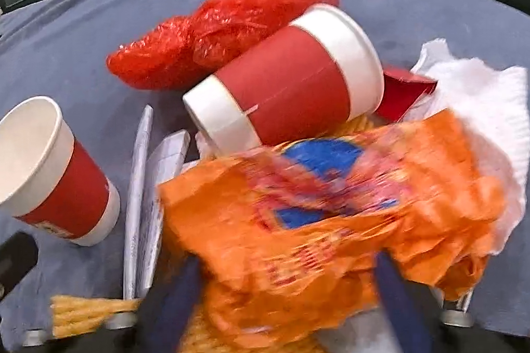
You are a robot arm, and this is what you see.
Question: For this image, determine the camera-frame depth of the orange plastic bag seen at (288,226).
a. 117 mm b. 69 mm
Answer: a.

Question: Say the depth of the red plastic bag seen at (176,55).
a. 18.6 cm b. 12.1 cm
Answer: a.

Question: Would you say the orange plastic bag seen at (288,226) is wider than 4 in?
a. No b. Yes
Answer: a.

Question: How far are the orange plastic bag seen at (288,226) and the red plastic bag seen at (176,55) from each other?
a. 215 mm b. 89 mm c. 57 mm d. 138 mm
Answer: d.

